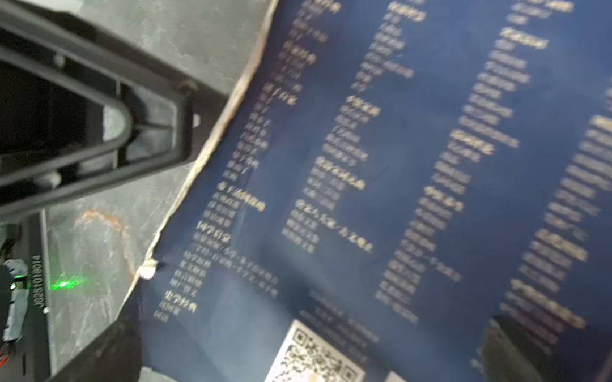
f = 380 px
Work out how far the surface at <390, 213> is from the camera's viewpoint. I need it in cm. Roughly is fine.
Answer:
13
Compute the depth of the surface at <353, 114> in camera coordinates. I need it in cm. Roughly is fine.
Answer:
14
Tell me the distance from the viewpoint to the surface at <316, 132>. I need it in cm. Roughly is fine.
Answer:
15
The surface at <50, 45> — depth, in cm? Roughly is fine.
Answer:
10
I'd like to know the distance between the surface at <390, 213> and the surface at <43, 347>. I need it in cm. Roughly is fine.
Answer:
29
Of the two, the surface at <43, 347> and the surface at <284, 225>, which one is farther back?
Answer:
surface at <43, 347>
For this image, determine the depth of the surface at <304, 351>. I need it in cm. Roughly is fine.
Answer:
14
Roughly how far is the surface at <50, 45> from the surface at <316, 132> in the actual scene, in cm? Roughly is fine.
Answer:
9
